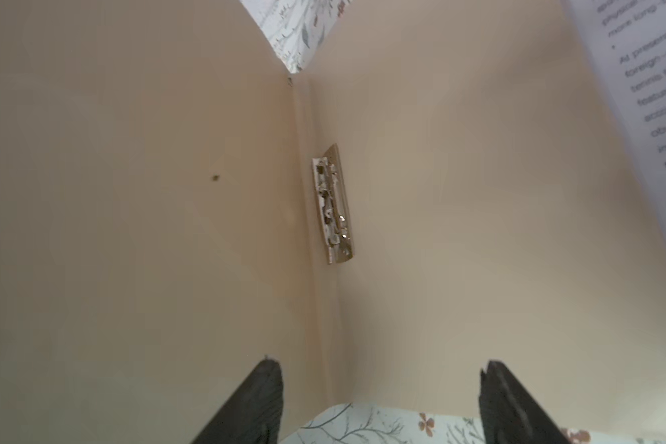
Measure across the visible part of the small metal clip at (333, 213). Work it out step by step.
Physical size ≈ 9.5 cm
Opposite edges: (324, 154), (341, 262)
Size in pixels = √((341 - 324)² + (262 - 154)²) = 109 px
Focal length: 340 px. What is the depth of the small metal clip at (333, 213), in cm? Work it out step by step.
Distance = focal length × physical size / size in pixels = 340 × 9.5 / 109 = 29.6 cm
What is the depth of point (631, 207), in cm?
13.6
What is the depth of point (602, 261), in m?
0.142
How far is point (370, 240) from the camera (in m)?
0.264
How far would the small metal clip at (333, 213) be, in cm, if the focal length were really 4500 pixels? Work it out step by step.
Distance = focal length × physical size / size in pixels = 4500 × 9.5 / 109 = 392.2 cm
